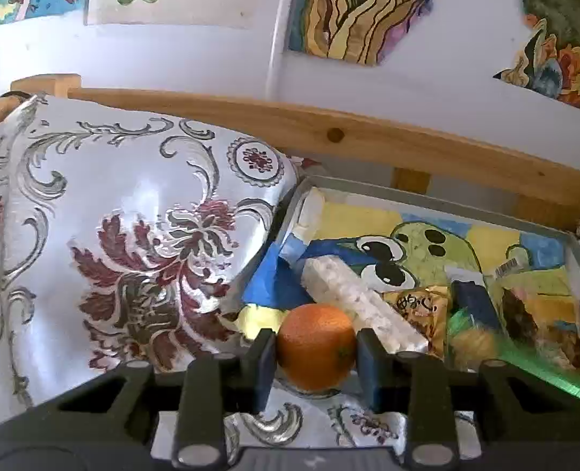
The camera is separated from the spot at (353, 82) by 508 mm.
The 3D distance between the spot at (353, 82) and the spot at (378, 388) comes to 481 mm.
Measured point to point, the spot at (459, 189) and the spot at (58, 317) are 474 mm apart.
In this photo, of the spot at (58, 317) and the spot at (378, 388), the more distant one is the spot at (58, 317).
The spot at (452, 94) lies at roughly 497 mm from the camera.
